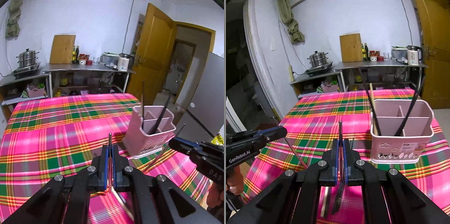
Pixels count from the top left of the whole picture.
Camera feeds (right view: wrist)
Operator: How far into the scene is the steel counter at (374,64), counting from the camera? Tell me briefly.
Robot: It's roughly 1110 millimetres from the lens.
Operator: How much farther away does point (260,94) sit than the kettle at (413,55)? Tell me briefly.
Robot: Point (260,94) is farther by 778 millimetres.
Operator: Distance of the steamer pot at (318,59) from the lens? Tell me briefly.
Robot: 1289 millimetres, roughly.
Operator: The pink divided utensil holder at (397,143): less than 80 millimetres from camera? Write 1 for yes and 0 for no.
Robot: 0
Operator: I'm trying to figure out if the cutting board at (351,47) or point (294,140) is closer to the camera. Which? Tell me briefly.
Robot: Point (294,140), I think.
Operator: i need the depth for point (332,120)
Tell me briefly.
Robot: 449 millimetres from the camera.
